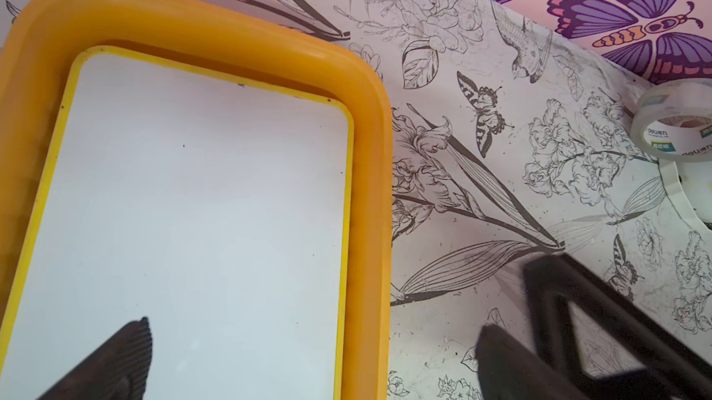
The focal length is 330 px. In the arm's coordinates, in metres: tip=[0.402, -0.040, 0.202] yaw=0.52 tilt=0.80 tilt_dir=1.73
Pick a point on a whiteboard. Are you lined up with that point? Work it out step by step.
Whiteboard: at (193, 230)
Where the gripper would land if it went straight down: (236, 287)
Gap right in the image ≈ -0.034 m
Gap up in the image ≈ 0.038 m
Image right, in the arm's axes = (cos(yaw), sin(yaw)) = (cos(0.52), sin(0.52)) = (0.868, 0.497)
Image up, in the arm's axes = (-sin(yaw), cos(yaw)) = (-0.497, 0.868)
Move = gap right * image right + gap up * image up = -0.034 * (0.868, 0.497) + 0.038 * (-0.497, 0.868) = (-0.048, 0.016) m
Target = tip + move = (0.402, -0.040) + (-0.048, 0.016) = (0.354, -0.024) m
Length of the move = sqrt((-0.048)^2 + 0.016^2) = 0.051 m
Lined up (within 0.02 m)? 0.051 >= 0.02, so no
